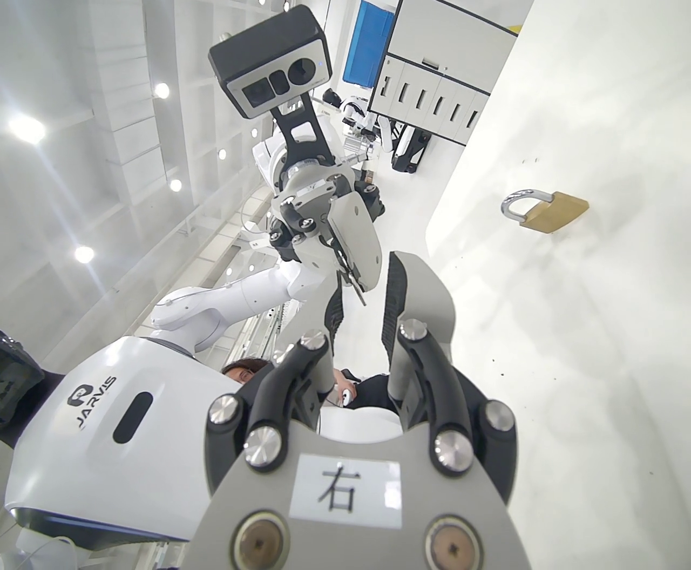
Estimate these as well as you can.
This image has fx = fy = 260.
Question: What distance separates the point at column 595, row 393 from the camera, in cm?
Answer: 16.6 centimeters

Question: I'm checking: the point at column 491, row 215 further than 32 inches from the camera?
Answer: no

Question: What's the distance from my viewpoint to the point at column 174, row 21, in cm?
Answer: 282.2 centimeters

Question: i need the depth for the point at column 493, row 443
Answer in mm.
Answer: 60 millimeters

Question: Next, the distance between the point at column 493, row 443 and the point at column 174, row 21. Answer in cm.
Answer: 475.8 centimeters

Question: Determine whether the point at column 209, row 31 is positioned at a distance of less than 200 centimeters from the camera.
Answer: no

